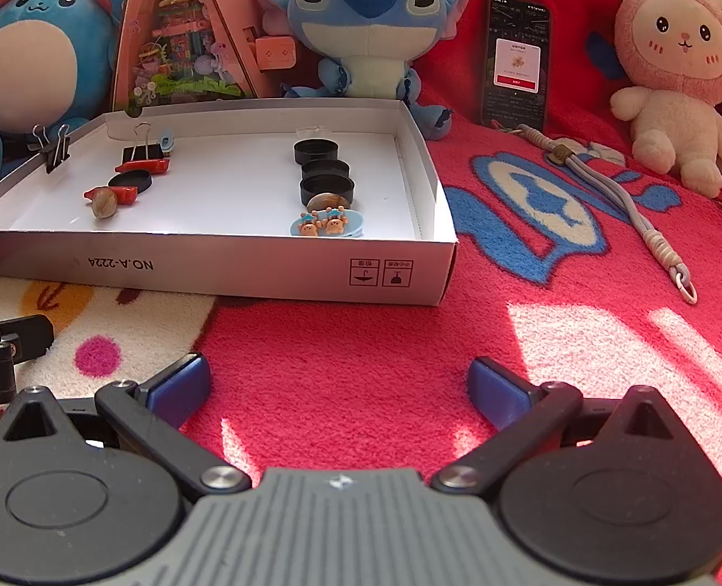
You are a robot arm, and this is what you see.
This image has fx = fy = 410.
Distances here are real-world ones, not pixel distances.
What's the spatial distance between the spot at pixel <116, 212> and the spot at pixel <0, 231>? Tell me briefly. ~87 millimetres
What is the distance between the spot at pixel <368, 186> and the spot at pixel <422, 172>, measured point to point? Tell me briefly. Around 44 millimetres, point to point.
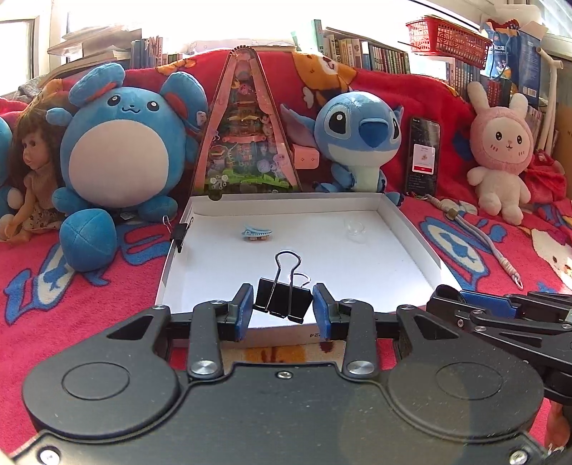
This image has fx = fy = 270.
What's the spatial distance between the spot at pixel <223, 316> and the spot at pixel <363, 28>? Tell me briefly. ~607 millimetres
What is the distance between the spot at pixel <323, 138> and the spot at pixel <347, 143>, measured point to point? Tell me briefly. Around 39 millimetres, point to point.
